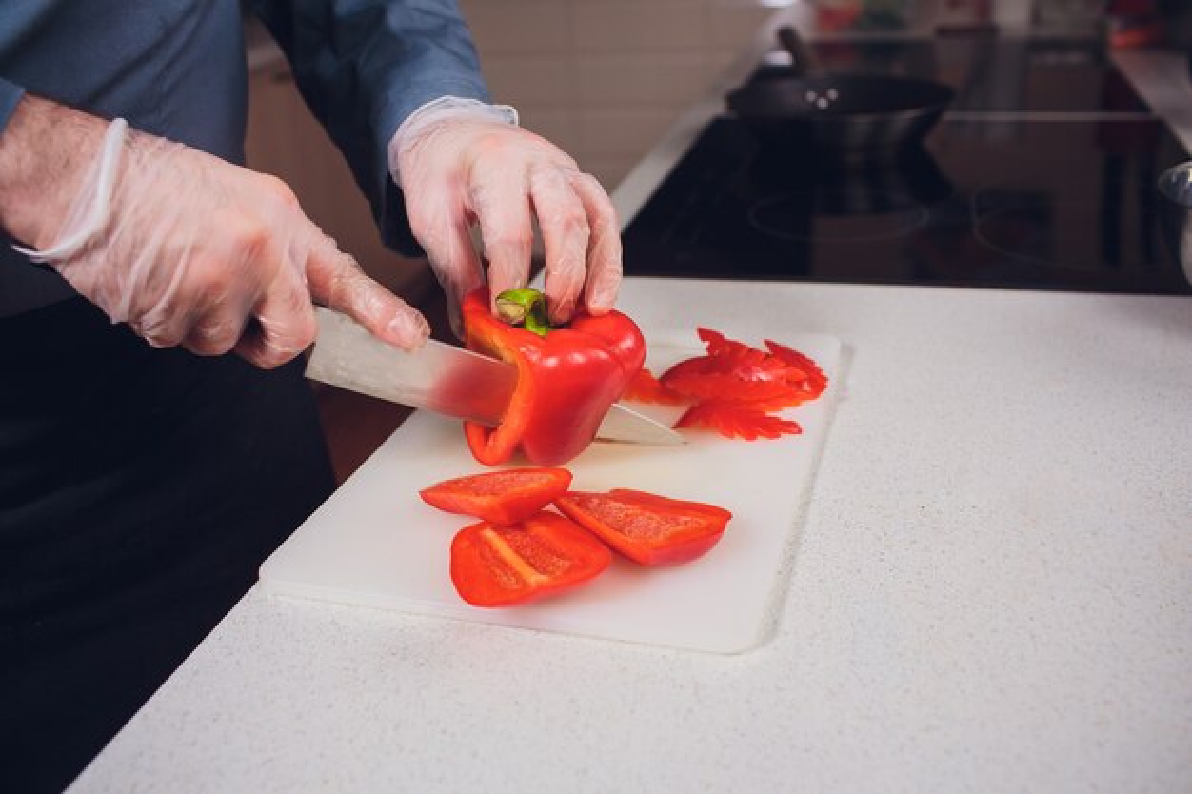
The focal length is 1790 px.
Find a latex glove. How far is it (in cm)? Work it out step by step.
Position in the image: (212, 258)
Opposite edges: (75, 204), (425, 337)
Apparent size = √((425 - 75)² + (337 - 204)²) = 374 px
Real size ≈ 19.1 cm
Distance = focal length · real size / apparent size = 1790 · 19.1 / 374 = 91.4 cm
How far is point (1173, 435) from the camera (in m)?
1.024
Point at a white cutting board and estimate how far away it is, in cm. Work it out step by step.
Position in the image: (621, 596)
Opposite edges: (261, 568), (804, 499)
Apparent size = √((804 - 261)² + (568 - 499)²) = 547 px
Real size ≈ 29.5 cm
Distance = focal length · real size / apparent size = 1790 · 29.5 / 547 = 96.5 cm
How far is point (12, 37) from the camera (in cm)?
103.9
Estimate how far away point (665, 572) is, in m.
0.931
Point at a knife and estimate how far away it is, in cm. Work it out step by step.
Position in the image: (440, 368)
Opposite edges: (315, 345), (684, 440)
Apparent size = √((684 - 315)² + (440 - 345)²) = 381 px
Real size ≈ 21.4 cm
Distance = focal length · real size / apparent size = 1790 · 21.4 / 381 = 100.5 cm
